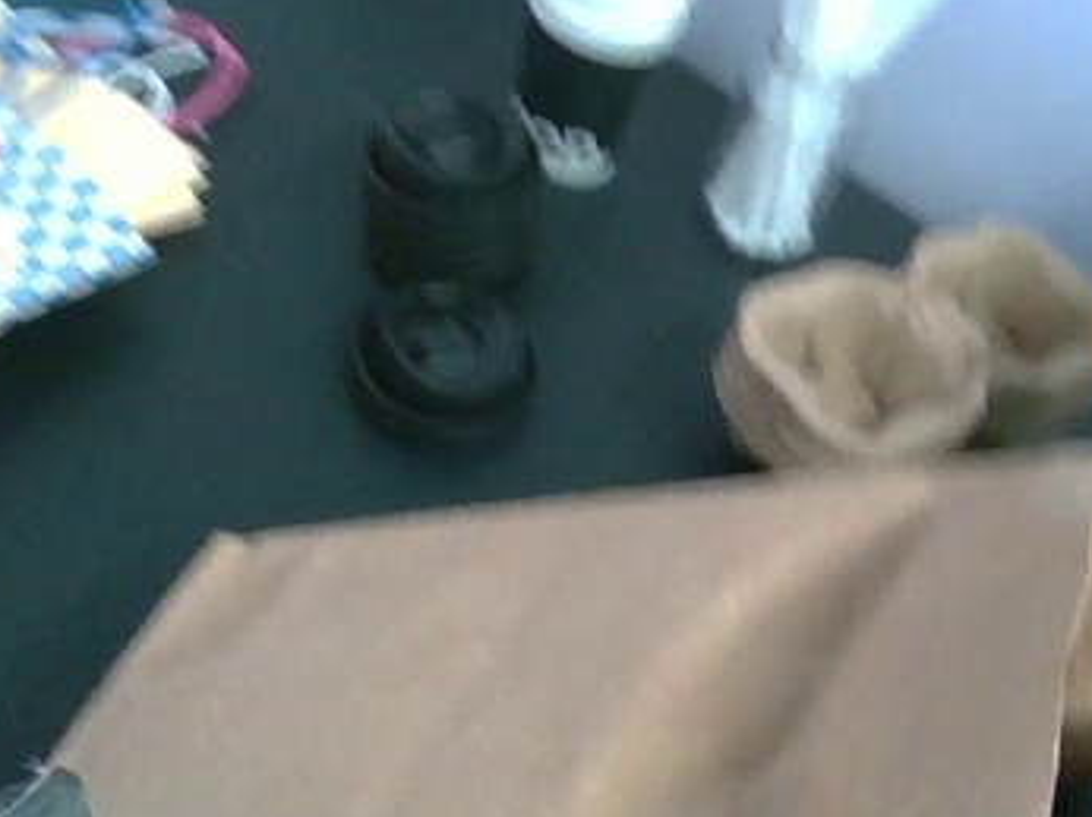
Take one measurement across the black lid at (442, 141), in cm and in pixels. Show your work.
Real span ≈ 7.6 cm
Endpoints: (371, 137), (528, 146)
Span in the image = √((528 - 371)² + (146 - 137)²) = 157 px
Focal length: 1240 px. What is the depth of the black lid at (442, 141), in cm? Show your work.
Distance = focal length × real span / span in the image = 1240 × 7.6 / 157 = 60.0 cm
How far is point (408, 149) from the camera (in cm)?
58.8
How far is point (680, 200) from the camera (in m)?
0.743
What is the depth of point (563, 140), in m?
0.709
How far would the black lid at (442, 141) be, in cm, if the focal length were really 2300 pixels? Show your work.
Distance = focal length × real span / span in the image = 2300 × 7.6 / 157 = 111.3 cm
